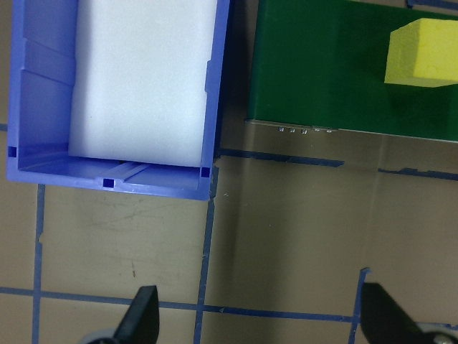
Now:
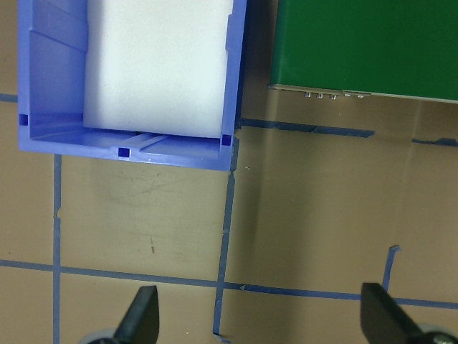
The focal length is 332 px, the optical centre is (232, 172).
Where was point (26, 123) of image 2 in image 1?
[14, 155]
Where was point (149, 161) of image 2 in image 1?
[132, 191]
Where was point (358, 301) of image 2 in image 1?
[332, 321]
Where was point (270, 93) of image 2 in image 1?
[247, 127]
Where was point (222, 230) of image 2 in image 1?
[202, 254]
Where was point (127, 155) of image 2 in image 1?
[111, 185]
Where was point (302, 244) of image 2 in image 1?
[278, 267]
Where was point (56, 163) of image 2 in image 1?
[40, 190]
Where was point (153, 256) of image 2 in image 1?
[134, 279]
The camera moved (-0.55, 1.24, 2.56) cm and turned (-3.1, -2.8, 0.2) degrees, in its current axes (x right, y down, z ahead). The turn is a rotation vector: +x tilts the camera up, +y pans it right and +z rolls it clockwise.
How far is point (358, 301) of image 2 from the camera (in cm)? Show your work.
In image 1: (332, 321)
Lens distortion: small
With the camera's turn undone = (332, 321) rotated by (3.1, 2.8, -0.2) degrees = (348, 302)
Disparity in x = 348 − 358 = -10 px
Pixels from centre = 348 − 232 = 116 px
Depth = (focal length × move right − pixels from centre × move ahead) ÷ disparity = (332 × (-0.55) − 116 × 2.56) ÷ (-10) = (-182.6 − 296.96) ÷ (-10) = -479.56 ÷ (-10) = 48.0 cm
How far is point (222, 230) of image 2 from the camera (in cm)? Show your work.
In image 1: (202, 254)
Lens distortion: small
With the camera's turn undone = (202, 254) rotated by (3.1, 2.8, -0.2) degrees = (219, 235)
Disparity in y = 235 − 230 = 5 px, too small to triangulate
Depth ≈ 47.2 cm
